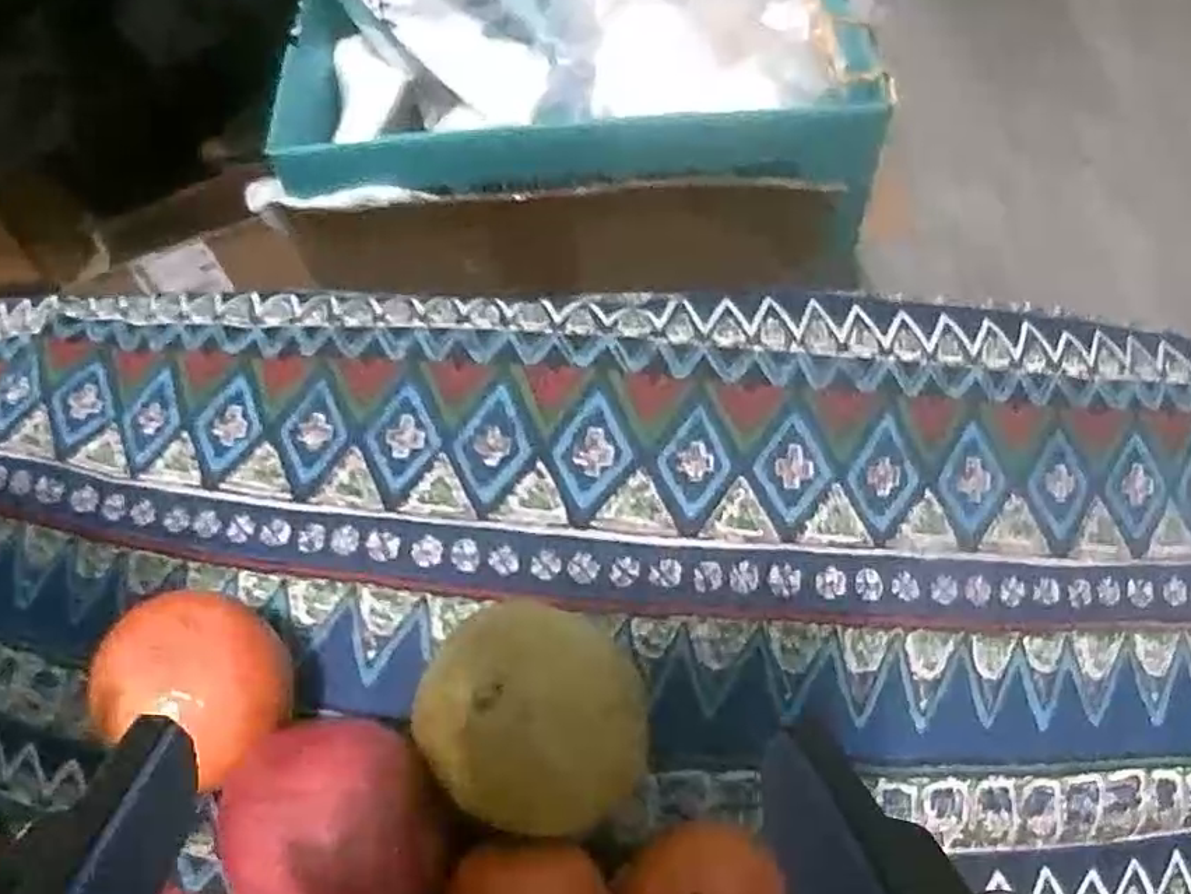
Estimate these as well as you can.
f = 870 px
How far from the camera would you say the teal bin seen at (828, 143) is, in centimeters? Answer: 41.3
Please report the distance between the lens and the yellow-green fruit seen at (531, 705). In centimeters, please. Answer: 20.8
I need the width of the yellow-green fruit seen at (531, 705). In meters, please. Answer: 0.059
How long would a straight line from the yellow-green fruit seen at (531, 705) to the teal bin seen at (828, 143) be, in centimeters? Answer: 36.7
